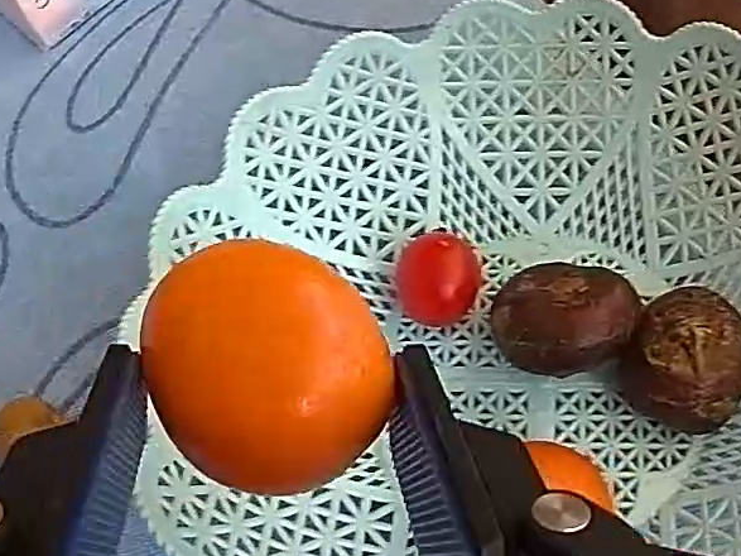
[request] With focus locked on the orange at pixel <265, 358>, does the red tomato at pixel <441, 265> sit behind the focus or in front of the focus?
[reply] behind the focus
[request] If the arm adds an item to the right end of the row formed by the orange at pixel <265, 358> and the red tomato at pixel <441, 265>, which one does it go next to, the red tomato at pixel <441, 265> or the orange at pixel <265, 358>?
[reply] the red tomato
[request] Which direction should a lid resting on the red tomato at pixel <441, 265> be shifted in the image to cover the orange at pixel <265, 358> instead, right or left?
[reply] left
